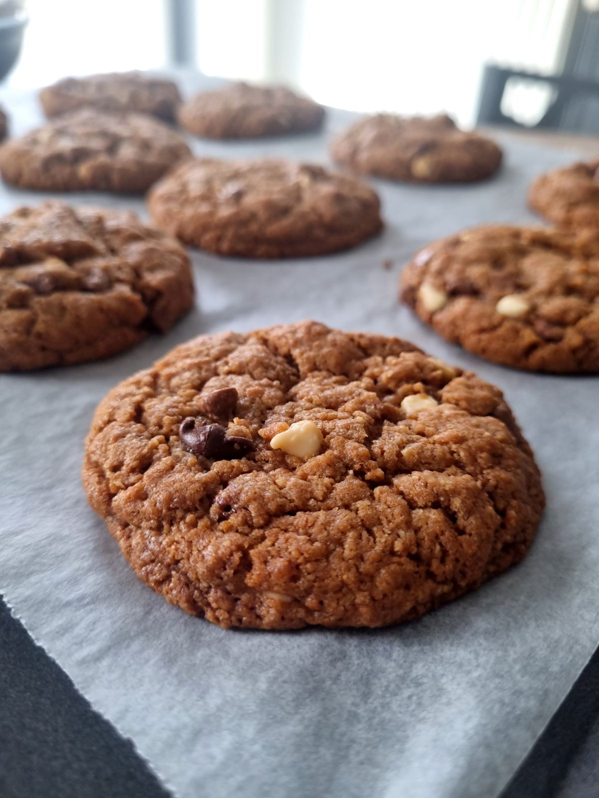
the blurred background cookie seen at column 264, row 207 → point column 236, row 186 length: 0.016 m
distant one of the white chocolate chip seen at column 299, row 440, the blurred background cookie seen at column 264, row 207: The blurred background cookie
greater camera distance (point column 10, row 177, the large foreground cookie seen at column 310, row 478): Point column 10, row 177
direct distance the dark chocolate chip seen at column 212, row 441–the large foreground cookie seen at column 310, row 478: 0.020 m
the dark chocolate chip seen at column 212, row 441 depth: 0.210 m
